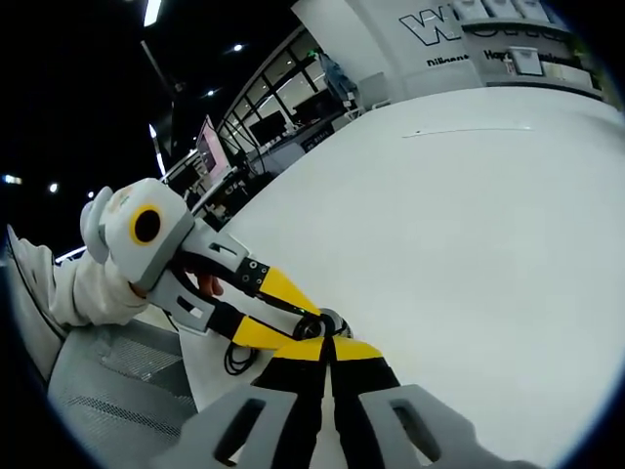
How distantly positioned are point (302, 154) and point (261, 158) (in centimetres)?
67.0

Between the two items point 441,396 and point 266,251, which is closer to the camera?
point 441,396

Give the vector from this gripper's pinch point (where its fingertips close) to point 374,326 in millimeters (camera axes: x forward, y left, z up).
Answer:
(9, -33, 0)

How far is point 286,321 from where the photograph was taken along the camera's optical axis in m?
0.182

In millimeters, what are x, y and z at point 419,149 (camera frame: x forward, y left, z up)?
(302, -166, 154)

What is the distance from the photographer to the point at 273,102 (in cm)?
368.4

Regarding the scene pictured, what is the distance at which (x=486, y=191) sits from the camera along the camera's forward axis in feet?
0.524

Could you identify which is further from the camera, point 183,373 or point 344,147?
point 344,147

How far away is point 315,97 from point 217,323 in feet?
11.238

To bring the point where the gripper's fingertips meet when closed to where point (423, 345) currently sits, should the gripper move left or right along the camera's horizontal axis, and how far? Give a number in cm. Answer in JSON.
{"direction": "right", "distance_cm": 5.9}

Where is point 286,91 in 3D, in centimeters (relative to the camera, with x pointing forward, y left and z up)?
(332.3, 71.5, 297.9)

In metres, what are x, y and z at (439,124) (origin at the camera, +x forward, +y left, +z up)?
(0.346, -0.256, 0.252)

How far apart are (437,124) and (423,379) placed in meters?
0.468

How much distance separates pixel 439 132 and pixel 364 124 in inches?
17.13

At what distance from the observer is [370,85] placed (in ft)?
5.815

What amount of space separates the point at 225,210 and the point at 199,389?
4.225 meters

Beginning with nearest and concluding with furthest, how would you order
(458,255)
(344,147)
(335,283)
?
(458,255) → (335,283) → (344,147)

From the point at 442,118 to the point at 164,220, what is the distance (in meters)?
0.548

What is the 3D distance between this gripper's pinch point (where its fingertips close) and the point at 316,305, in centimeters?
5.5

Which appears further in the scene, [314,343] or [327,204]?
[327,204]

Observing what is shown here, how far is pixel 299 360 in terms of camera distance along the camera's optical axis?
8.1 cm

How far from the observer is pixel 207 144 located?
69.9cm

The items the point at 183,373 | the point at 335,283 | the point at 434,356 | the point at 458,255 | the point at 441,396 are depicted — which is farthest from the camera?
the point at 183,373

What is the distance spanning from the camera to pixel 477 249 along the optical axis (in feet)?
0.422

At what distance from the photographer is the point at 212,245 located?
0.472 feet

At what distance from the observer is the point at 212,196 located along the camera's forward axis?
25.45 inches

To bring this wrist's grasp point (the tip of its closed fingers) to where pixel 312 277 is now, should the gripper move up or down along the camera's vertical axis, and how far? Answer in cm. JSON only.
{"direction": "up", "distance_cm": 2.4}
